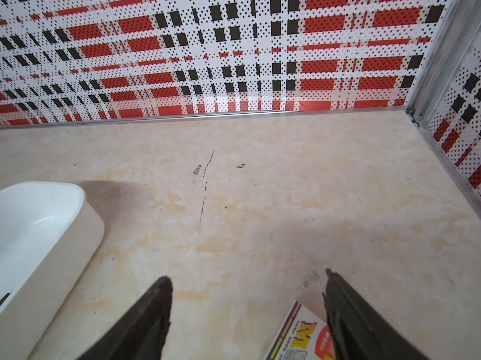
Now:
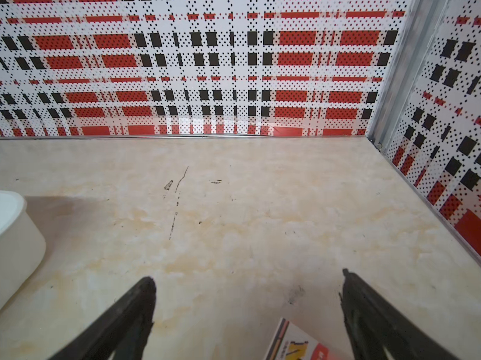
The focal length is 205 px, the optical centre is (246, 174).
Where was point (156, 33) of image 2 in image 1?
[176, 11]
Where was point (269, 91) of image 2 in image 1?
[294, 63]
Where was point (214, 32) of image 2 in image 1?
[234, 3]
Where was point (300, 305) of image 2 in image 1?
[313, 288]
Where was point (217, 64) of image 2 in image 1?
[238, 38]
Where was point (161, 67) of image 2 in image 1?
[183, 47]
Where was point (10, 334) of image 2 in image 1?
[90, 292]
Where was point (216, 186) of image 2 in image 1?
[240, 170]
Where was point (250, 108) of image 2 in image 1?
[274, 82]
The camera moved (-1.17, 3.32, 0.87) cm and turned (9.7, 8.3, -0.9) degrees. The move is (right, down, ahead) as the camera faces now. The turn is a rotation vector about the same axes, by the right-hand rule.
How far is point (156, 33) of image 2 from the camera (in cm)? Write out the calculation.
Same point in image 1: (176, 11)
Lens distortion: small, but non-square pixels can throw off triangulation
Estimated depth ≈ 39.2 cm
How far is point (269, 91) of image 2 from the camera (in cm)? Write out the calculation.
Same point in image 1: (294, 63)
Lens distortion: small, but non-square pixels can throw off triangulation
Estimated depth ≈ 44.6 cm
